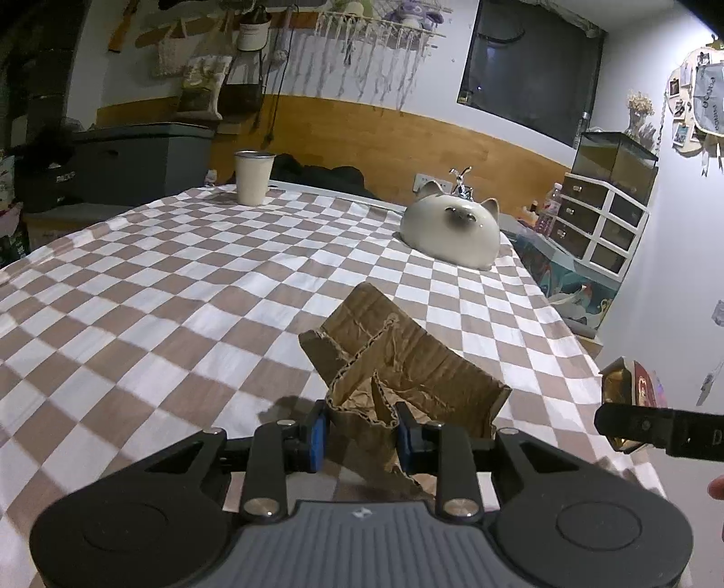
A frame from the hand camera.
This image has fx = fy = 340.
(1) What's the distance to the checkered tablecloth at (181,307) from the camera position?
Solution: 27.1 cm
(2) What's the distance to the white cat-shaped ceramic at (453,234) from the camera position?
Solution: 51.1 cm
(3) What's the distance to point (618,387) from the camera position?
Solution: 15.4 cm
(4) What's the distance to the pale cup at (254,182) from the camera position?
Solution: 58.6 cm
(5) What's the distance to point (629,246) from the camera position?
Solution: 87.3 cm
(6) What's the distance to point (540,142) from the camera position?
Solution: 123.5 cm
